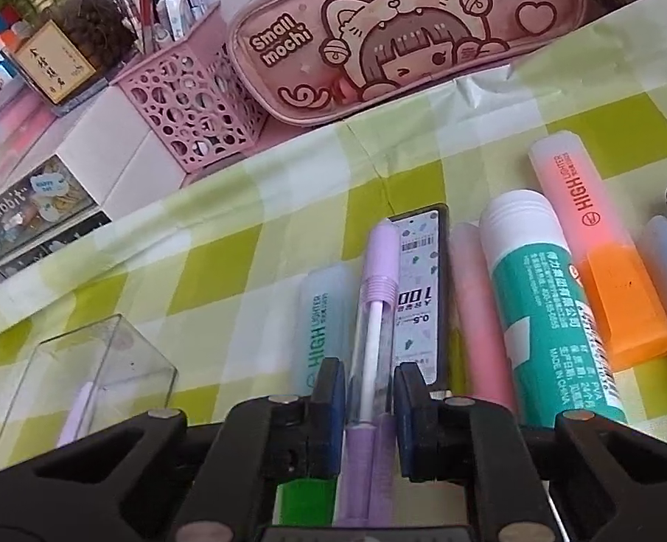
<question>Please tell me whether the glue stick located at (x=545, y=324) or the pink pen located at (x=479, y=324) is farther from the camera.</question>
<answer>The pink pen.</answer>
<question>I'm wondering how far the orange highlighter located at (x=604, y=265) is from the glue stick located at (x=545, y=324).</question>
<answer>1.5 in.</answer>
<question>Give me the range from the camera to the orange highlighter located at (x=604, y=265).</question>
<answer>6.6 in.</answer>
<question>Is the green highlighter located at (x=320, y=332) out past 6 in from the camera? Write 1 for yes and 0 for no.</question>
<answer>1</answer>
